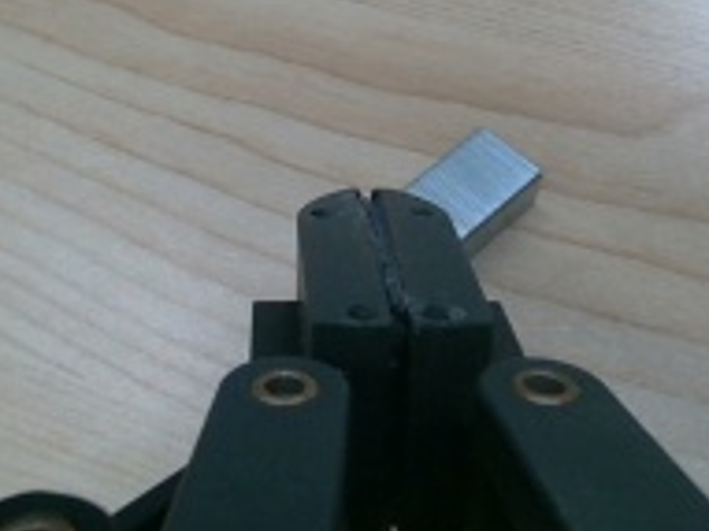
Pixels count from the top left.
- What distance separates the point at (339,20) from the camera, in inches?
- Seen from the camera, the point at (339,20) lies at a depth of 5.9 in.
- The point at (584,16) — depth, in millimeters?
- The range from the camera to the point at (584,16) is 148 mm.
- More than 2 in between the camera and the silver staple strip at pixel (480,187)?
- yes
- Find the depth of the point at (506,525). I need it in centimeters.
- The camera is separated from the point at (506,525) by 7.3 cm.
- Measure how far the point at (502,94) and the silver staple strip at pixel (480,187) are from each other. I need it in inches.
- Taking depth into account, the point at (502,94) and the silver staple strip at pixel (480,187) are 1.0 in apart.
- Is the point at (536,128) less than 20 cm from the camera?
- yes
